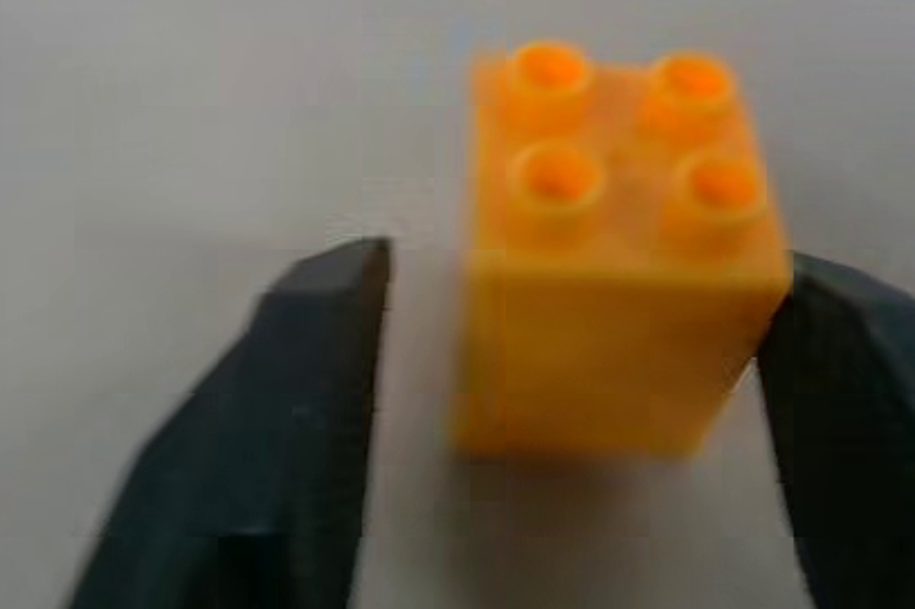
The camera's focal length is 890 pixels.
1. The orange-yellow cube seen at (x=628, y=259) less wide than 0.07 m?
yes
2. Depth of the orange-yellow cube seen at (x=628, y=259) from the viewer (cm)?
about 8.2 cm
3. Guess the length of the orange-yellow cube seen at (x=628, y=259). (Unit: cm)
about 4.3 cm
